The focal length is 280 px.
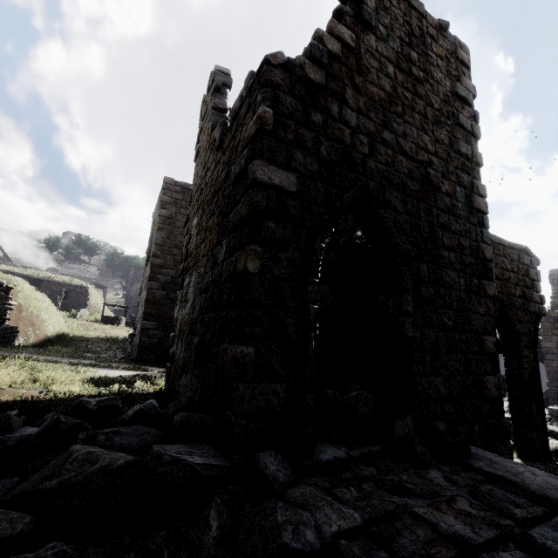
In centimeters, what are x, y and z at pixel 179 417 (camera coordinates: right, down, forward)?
(-127, 176, 356)

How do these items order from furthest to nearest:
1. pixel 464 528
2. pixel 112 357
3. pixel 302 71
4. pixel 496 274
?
pixel 112 357 → pixel 496 274 → pixel 302 71 → pixel 464 528

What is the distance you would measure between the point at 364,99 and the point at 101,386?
30.4 feet

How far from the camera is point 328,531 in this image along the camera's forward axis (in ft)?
7.55

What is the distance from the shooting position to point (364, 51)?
17.9ft

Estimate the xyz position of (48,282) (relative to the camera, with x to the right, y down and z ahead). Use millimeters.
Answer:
(-21839, 372, 26422)

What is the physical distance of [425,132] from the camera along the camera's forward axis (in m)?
6.05

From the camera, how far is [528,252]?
33.2 feet

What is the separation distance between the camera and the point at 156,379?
919cm

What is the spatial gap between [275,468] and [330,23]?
7.09 meters

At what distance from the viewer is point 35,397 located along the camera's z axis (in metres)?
5.64

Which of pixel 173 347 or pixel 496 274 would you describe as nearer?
pixel 173 347

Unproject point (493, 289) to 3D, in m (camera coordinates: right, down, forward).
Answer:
(4.86, 0.25, 6.31)

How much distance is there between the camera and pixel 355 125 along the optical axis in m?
4.97

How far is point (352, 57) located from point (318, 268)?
424cm

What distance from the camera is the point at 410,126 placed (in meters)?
5.80

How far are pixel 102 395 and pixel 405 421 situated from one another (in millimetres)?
6361

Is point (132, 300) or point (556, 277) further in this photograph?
point (132, 300)

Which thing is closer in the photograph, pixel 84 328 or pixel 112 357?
pixel 112 357

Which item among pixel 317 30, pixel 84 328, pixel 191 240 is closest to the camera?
pixel 317 30

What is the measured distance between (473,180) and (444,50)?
3.52m

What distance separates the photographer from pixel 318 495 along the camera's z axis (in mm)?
2838

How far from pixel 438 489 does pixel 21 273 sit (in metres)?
34.2
